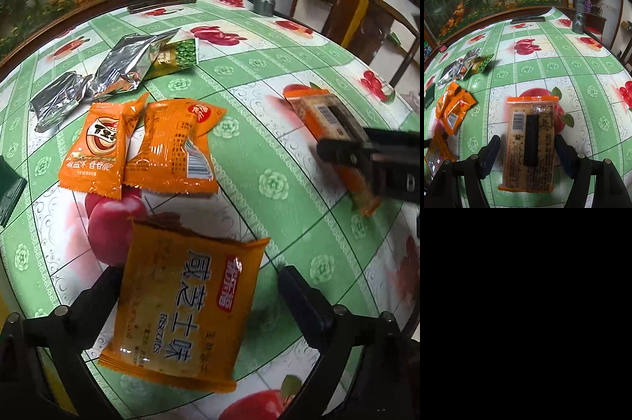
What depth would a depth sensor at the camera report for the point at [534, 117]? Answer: 11.6 centimeters
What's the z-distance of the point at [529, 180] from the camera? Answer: 8.2 centimeters
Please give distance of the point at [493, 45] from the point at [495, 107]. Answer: 22.1 centimeters
